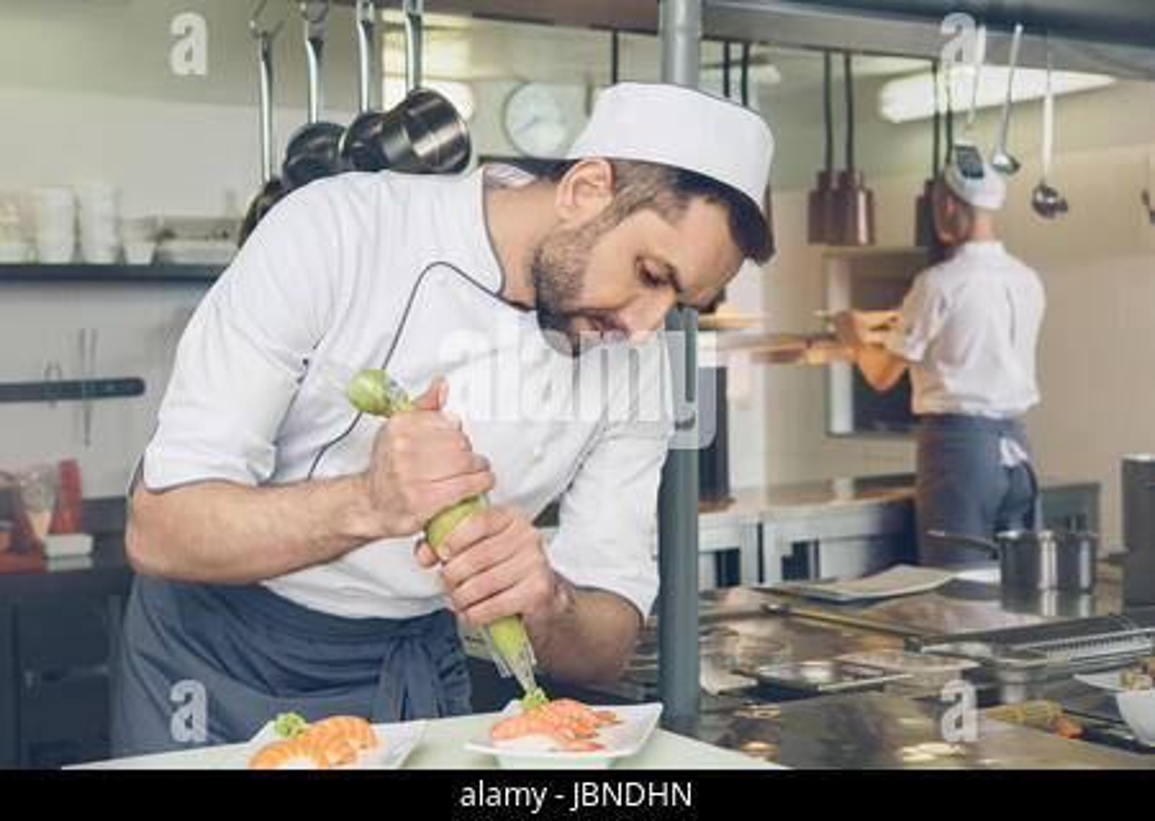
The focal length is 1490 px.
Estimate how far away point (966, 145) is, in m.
3.25
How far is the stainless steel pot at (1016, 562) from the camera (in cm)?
281.1
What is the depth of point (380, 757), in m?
1.17
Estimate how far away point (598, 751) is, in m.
1.14
